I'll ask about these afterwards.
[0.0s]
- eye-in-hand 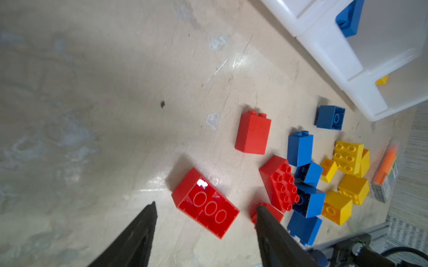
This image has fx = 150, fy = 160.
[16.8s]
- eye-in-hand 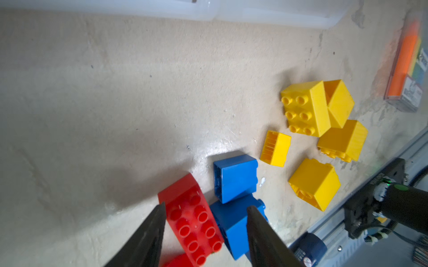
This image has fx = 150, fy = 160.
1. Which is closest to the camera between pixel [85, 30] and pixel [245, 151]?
pixel [85, 30]
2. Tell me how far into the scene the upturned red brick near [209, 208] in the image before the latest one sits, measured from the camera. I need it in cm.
14.1 cm
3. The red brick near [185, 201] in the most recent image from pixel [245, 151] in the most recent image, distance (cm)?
7.7 cm
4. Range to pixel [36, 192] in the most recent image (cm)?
9.4 cm
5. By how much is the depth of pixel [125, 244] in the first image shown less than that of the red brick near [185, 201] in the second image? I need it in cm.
4.5 cm
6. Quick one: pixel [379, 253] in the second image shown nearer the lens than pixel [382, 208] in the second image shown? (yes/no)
no
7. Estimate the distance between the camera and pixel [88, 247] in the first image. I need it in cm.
11.8 cm
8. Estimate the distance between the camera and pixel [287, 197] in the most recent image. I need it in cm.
19.1 cm
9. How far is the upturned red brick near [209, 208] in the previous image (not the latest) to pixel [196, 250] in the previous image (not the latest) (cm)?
6.2 cm
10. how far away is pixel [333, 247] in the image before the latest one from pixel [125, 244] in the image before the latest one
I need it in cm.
46.6 cm
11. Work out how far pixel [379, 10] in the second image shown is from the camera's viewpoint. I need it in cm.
21.6 cm
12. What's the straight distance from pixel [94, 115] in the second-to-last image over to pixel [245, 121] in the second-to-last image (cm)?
13.5 cm
